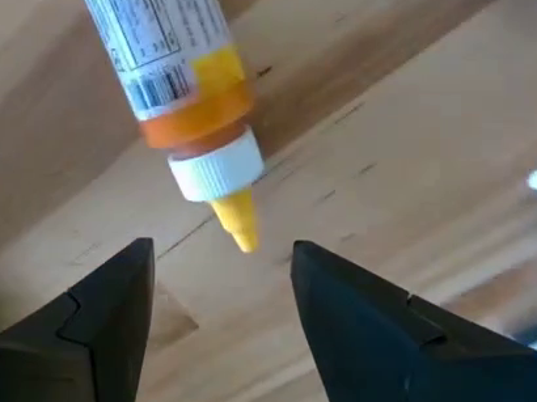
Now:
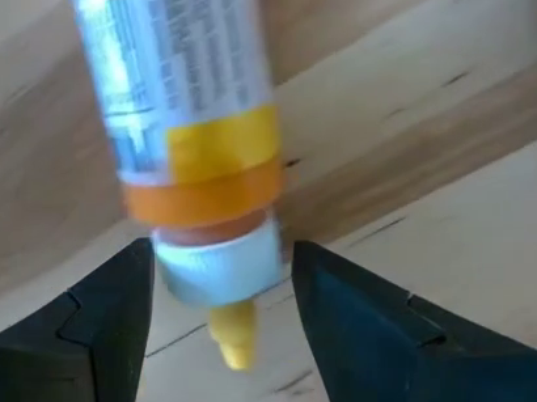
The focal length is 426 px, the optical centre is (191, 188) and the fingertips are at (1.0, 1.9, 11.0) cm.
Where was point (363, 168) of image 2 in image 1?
[322, 67]
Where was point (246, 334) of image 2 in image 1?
[248, 220]
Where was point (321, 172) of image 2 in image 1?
[288, 76]
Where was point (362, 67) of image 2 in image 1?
out of view
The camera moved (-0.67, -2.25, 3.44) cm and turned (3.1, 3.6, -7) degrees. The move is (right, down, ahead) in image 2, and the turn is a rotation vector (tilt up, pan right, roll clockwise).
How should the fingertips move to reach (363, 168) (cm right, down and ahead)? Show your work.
Same point in image 1: (322, 67)
Lens distortion: small
Corrected for the turn = (322, 67) rotated by (-3.1, -3.6, 7) degrees = (304, 108)
Parallax in y = 108 − 168 = -60 px
Pixels from centre = 108 − 188 = -80 px
Depth = (focal length × move down − pixels from centre × move ahead) ÷ parallax = (426 × (-2.25) − (-80) × 3.44) ÷ (-60) = (-958.5 − (-275.2)) ÷ (-60) = -683.3 ÷ (-60) = 11.4 cm
Right of the camera = (x − centre x) × depth ÷ focal length = (363 − 191) × 11.4 ÷ 426 = 4.6 cm
Down from the camera = (y − centre y) × depth ÷ focal length = (168 − 188) × 11.4 ÷ 426 = -0.5 cm
Offset = (right, down, depth) − fingertips = (4.6, -0.5, 11.4) − (1.0, 1.9, 11.0) = (3.6, -2.4, 0.4) cm
Between the fingers? no
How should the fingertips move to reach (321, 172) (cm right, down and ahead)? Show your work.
Same point in image 1: (288, 76)
Lens distortion: small
Corrected for the turn = (288, 76) rotated by (-3.1, -3.6, 7) degrees = (270, 112)
Parallax in y = 112 − 172 = -60 px
Pixels from centre = 112 − 188 = -76 px
Depth = (focal length × move down − pixels from centre × move ahead) ÷ parallax = (426 × (-2.25) − (-76) × 3.44) ÷ (-60) = (-958.5 − (-261.44)) ÷ (-60) = -697.06 ÷ (-60) = 11.6 cm
Right of the camera = (x − centre x) × depth ÷ focal length = (321 − 191) × 11.6 ÷ 426 = 3.5 cm
Down from the camera = (y − centre y) × depth ÷ focal length = (172 − 188) × 11.6 ÷ 426 = -0.4 cm
Offset = (right, down, depth) − fingertips = (3.5, -0.4, 11.6) − (1.0, 1.9, 11.0) = (2.5, -2.3, 0.6) cm
Between the fingers? no
